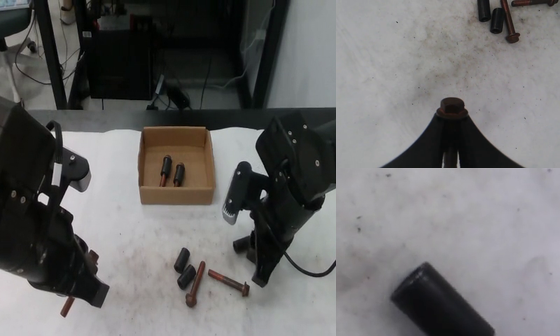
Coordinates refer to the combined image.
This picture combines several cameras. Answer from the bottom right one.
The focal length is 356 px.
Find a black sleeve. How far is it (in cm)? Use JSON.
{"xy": [442, 313], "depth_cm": 11.4}
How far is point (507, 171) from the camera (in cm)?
12.7
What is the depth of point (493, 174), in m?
0.127
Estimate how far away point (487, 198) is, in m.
0.127
